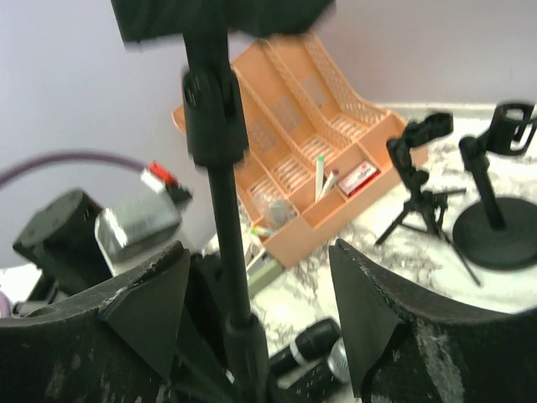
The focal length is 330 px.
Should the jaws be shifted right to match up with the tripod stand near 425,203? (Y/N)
Y

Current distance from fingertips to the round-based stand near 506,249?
39.3 centimetres

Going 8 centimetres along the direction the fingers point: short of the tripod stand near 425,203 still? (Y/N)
Y

